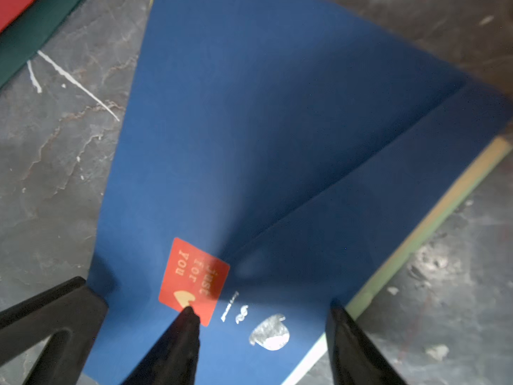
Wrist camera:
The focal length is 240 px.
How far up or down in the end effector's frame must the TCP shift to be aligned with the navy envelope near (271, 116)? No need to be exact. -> 7 cm up
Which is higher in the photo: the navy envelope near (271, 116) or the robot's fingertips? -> the navy envelope near (271, 116)
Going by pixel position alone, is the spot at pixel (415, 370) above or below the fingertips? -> below
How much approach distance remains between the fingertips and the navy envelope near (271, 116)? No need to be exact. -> roughly 2 cm
